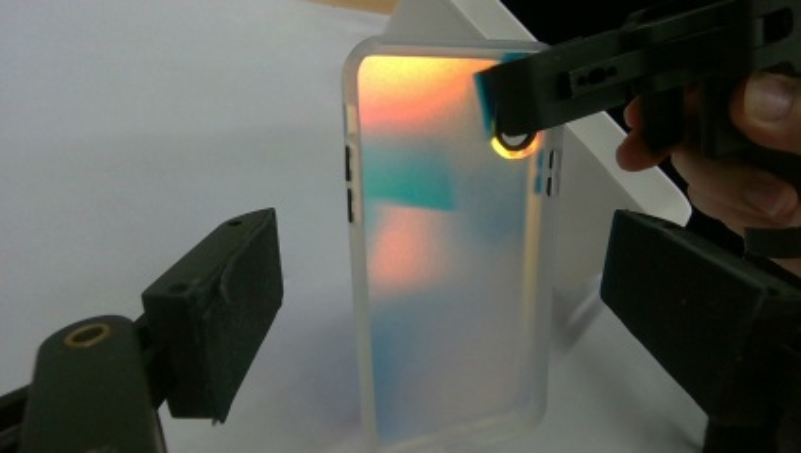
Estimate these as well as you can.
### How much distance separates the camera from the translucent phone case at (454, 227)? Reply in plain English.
From where the picture was taken, the translucent phone case at (454, 227) is about 14 centimeters away.

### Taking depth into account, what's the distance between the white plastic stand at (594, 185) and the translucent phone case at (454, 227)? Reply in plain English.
The white plastic stand at (594, 185) and the translucent phone case at (454, 227) sit about 17 centimeters from each other.

